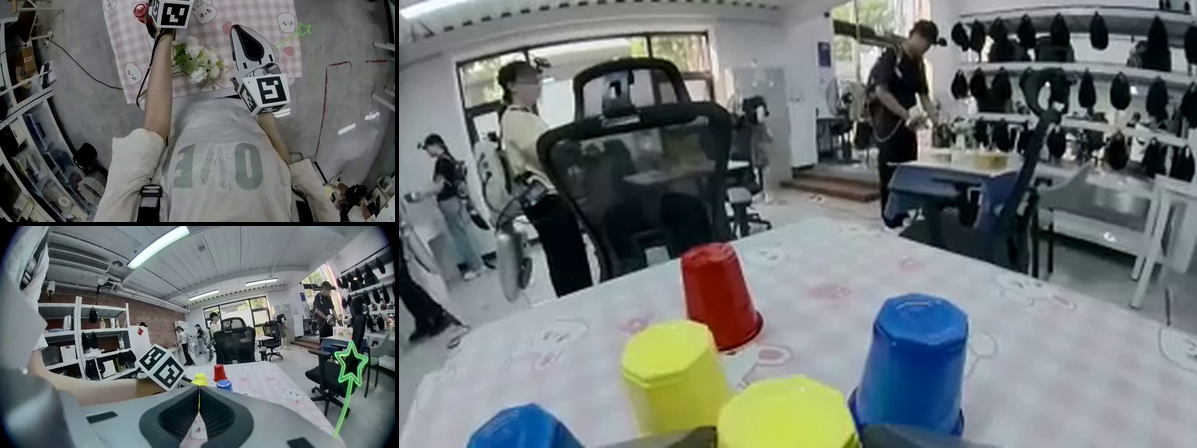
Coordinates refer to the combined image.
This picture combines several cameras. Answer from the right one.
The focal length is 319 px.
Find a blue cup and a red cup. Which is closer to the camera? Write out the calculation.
Blue cup: at (918, 360), depth ~ 14.3 cm
Red cup: at (719, 296), depth ~ 25.5 cm
Compare the depths: 14.3 < 25.5
Answer: blue cup
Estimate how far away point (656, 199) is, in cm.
83.1
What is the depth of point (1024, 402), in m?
0.183
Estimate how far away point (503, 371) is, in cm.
24.9
